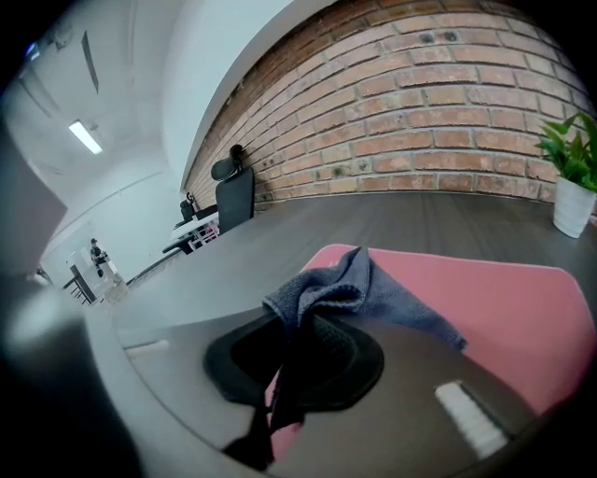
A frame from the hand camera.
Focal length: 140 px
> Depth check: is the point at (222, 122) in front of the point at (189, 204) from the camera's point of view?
yes
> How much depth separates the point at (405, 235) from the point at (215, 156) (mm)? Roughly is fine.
836 mm
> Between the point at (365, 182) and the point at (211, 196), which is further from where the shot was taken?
the point at (211, 196)
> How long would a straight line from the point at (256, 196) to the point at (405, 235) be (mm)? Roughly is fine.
870 mm
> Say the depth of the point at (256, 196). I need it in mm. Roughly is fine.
899 mm
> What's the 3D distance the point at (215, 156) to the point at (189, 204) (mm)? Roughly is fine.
2279 mm
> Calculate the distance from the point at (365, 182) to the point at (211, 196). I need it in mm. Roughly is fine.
1758 mm
